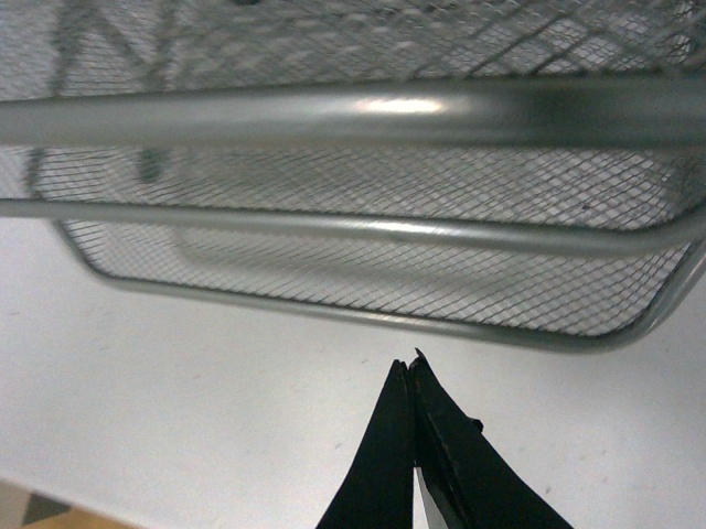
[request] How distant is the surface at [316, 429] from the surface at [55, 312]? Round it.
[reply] The direct distance between the surface at [55, 312] and the surface at [316, 429] works out to 0.18 m.
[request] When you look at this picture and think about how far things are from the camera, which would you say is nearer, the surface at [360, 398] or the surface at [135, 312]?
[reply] Depth-wise, of the surface at [360, 398] and the surface at [135, 312], the nearer is the surface at [360, 398].
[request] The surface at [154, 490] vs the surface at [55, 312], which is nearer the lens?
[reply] Looking at the surface at [154, 490] and the surface at [55, 312], the camera sits closer to the surface at [154, 490].
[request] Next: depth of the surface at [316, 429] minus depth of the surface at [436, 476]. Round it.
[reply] The camera's distance to the surface at [316, 429] is greater than its distance to the surface at [436, 476] by 0.13 m.
